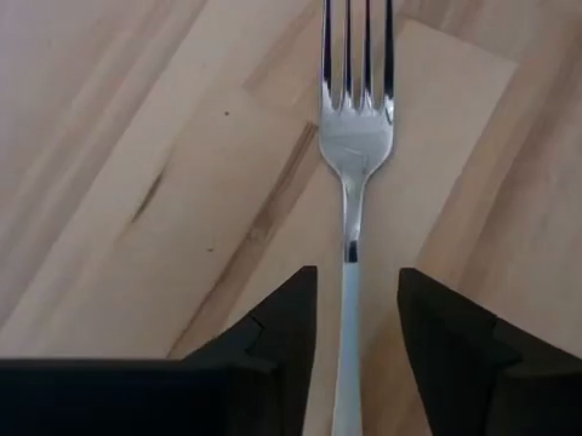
- Give the depth of the point at (188, 248) relative to the camera.
- 13.5 centimetres
- Give me the range from the camera to the point at (273, 176).
- 13.4 centimetres
- How far away from the viewer does the point at (104, 109) sit?
- 15.0 centimetres
- Depth of the point at (34, 355) from the viewer?
- 13.8 centimetres
- Estimate the real-world distance between the point at (364, 22) and the point at (273, 176).
- 6.4 centimetres
- Compute the depth of the point at (149, 78) in camera coordinates.
- 14.9 centimetres
- Between the point at (104, 109) and the point at (279, 181), what's the distance?
- 7.2 centimetres
- Guess how far the point at (279, 181) is from the lens.
- 13.4 centimetres
